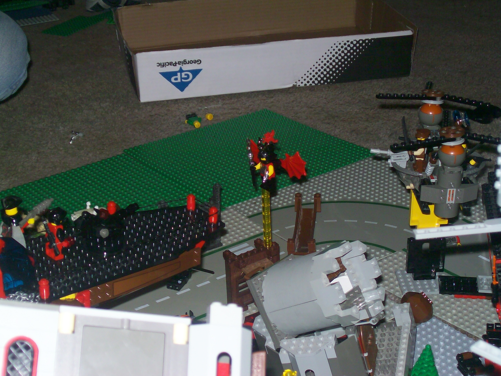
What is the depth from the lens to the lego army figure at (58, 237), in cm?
83.4
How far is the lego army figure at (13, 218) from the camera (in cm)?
84.2
